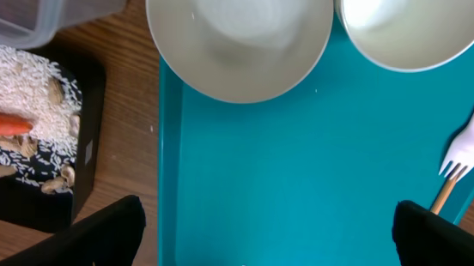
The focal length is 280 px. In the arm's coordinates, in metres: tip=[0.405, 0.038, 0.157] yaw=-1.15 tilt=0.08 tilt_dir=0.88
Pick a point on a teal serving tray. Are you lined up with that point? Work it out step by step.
Teal serving tray: pixel (290, 170)
Spot straight below the gripper: (273, 102)
Gap right in the image: about 0.017 m
Gap up in the image: about -0.090 m
Image right, in the arm's axes = (cos(yaw), sin(yaw)) = (cos(-1.15), sin(-1.15)) = (0.408, -0.913)
Image up, in the arm's axes = (-sin(yaw), cos(yaw)) = (0.913, 0.408)
Move = gap right * image right + gap up * image up = 0.017 * (0.408, -0.913) + (-0.090) * (0.913, 0.408) = (-0.075, -0.052) m
Goal = tip + move = (0.405, 0.038) + (-0.075, -0.052) = (0.330, -0.014) m
Distance to move = sqrt((-0.075)^2 + (-0.052)^2) = 0.091 m
Lined up (within 0.02 m)? 0.091 >= 0.02, so no
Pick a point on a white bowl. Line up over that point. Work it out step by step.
White bowl: pixel (240, 9)
Spot straight below the gripper: (273, 102)
Gap right in the image: about -0.028 m
Gap up in the image: about 0.060 m
Image right, in the arm's axes = (cos(yaw), sin(yaw)) = (cos(-1.15), sin(-1.15)) = (0.408, -0.913)
Image up, in the arm's axes = (-sin(yaw), cos(yaw)) = (0.913, 0.408)
Move = gap right * image right + gap up * image up = -0.028 * (0.408, -0.913) + 0.060 * (0.913, 0.408) = (0.043, 0.050) m
Goal = tip + move = (0.405, 0.038) + (0.043, 0.050) = (0.448, 0.088) m
Distance to move = sqrt(0.043^2 + 0.050^2) = 0.066 m
Lined up already (within 0.02 m)? 0.066 >= 0.02, so no
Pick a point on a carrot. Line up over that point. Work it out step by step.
Carrot: pixel (9, 124)
Spot straight below the gripper: (273, 102)
Gap right in the image: about -0.233 m
Gap up in the image: about -0.038 m
Image right, in the arm's axes = (cos(yaw), sin(yaw)) = (cos(-1.15), sin(-1.15)) = (0.408, -0.913)
Image up, in the arm's axes = (-sin(yaw), cos(yaw)) = (0.913, 0.408)
Move = gap right * image right + gap up * image up = -0.233 * (0.408, -0.913) + (-0.038) * (0.913, 0.408) = (-0.130, 0.197) m
Goal = tip + move = (0.405, 0.038) + (-0.130, 0.197) = (0.275, 0.235) m
Distance to move = sqrt((-0.130)^2 + 0.197^2) = 0.236 m
Lined up already (within 0.02 m)? 0.236 >= 0.02, so no
